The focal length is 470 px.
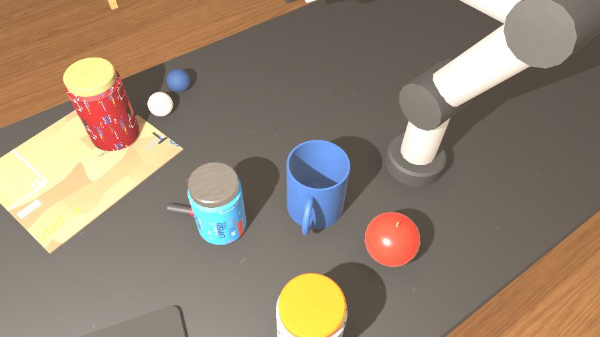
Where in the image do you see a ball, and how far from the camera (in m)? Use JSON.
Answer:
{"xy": [178, 80], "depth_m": 0.850}

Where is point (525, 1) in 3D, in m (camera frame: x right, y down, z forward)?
(0.214, -0.159, 0.450)

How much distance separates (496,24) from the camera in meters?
1.02

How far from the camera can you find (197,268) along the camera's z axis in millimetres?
672

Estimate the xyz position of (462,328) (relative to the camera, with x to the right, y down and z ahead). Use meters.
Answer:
(0.530, 0.524, 1.544)

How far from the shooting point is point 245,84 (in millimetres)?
898

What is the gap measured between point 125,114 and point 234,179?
0.25 meters

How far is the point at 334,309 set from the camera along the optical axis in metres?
0.53

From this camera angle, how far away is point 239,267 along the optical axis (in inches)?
26.51

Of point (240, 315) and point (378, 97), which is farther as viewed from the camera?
point (378, 97)

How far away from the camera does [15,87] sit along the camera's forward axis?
2.17 meters

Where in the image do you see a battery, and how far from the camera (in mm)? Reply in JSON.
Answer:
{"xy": [180, 209], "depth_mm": 714}

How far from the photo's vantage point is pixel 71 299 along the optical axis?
64.1cm

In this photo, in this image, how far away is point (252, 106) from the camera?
0.86 metres

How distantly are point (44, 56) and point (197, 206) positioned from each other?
2.11 metres

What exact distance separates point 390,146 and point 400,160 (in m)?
0.03

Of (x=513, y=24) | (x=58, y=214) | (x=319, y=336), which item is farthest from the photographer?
(x=58, y=214)

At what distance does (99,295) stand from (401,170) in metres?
0.48

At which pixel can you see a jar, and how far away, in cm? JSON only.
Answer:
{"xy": [311, 307], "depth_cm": 52.8}

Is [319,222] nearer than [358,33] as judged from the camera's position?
Yes
